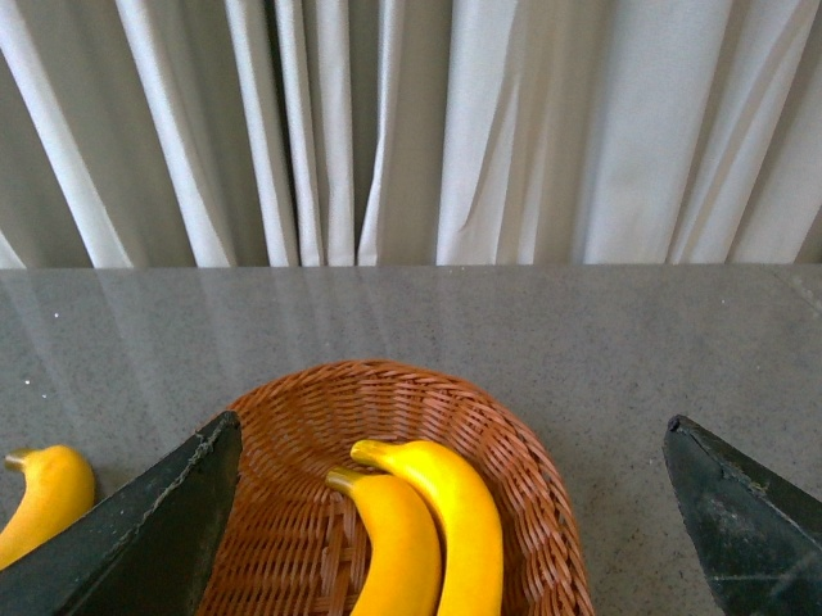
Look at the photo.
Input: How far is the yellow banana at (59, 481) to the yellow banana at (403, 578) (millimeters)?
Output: Roughly 245 millimetres.
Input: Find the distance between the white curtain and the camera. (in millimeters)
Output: Roughly 595 millimetres.
